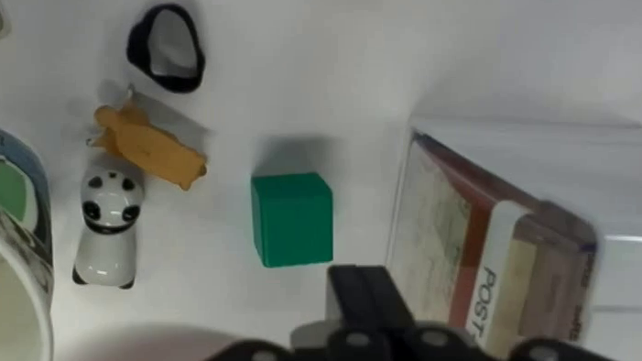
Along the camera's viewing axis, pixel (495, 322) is 20.4 centimetres out.
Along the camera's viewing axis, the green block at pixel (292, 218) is 26.9 centimetres out.
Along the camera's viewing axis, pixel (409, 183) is 29.3 centimetres out.
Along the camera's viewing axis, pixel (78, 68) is 25.8 centimetres out.
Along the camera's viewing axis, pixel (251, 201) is 29.3 centimetres out.
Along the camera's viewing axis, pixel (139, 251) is 28.8 centimetres out.
